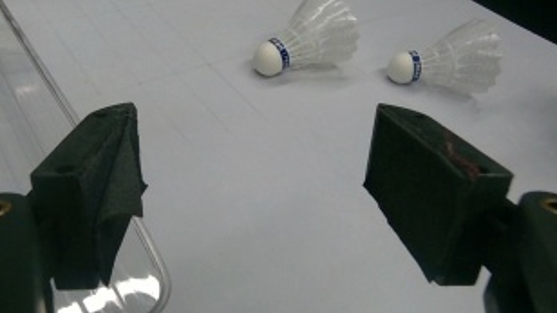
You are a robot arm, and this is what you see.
camera to the white plastic shuttlecock at (315, 42) distance pls
Measure in cm. Answer in a sentence. Answer: It's 30.3 centimeters away.
Set the gripper width for the white plastic shuttlecock at (315, 42): how wide is it, in cm? Tell me briefly. Answer: The white plastic shuttlecock at (315, 42): about 6.6 centimeters.
